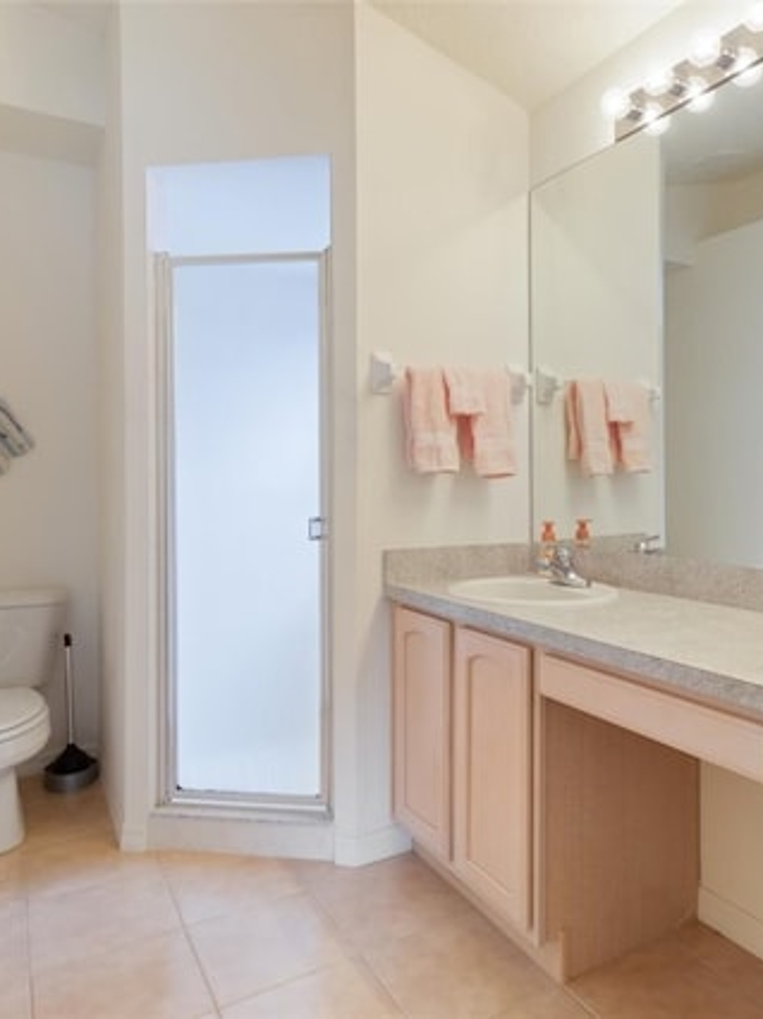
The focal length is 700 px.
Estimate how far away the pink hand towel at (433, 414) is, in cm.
212.1
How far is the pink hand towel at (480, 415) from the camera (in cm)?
223.4
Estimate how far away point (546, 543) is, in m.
2.30
